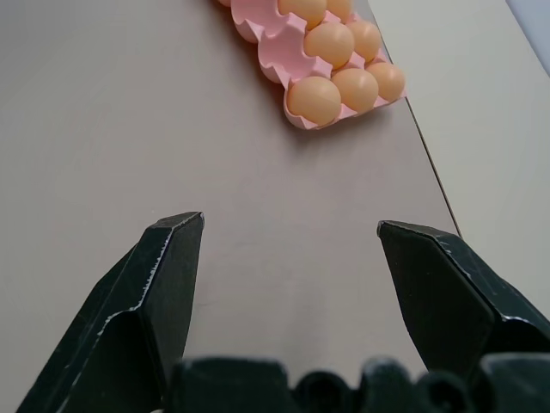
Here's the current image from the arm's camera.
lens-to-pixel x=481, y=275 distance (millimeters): 64
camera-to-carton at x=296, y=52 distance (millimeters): 275
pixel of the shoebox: Not visible
